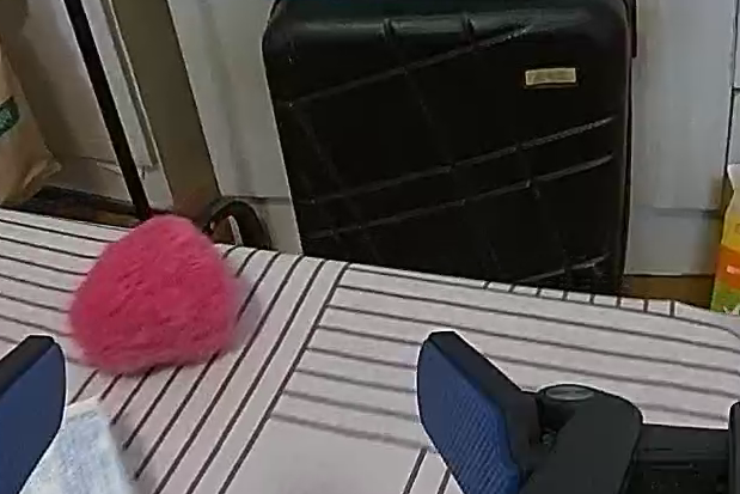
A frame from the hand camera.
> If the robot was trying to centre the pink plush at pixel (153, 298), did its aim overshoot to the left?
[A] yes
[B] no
[B]
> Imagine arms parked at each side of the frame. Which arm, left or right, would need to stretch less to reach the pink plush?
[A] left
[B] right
[A]
